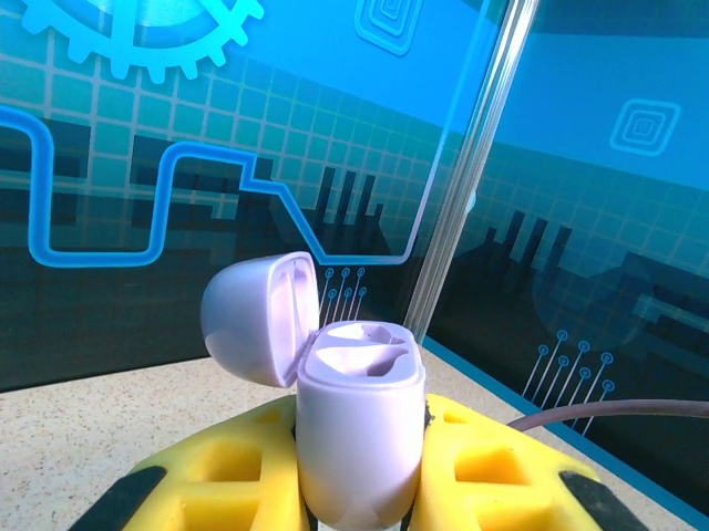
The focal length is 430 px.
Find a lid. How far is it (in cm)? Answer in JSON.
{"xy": [259, 320], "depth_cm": 7.4}
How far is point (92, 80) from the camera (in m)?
0.410
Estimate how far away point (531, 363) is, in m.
0.762
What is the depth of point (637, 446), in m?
0.646
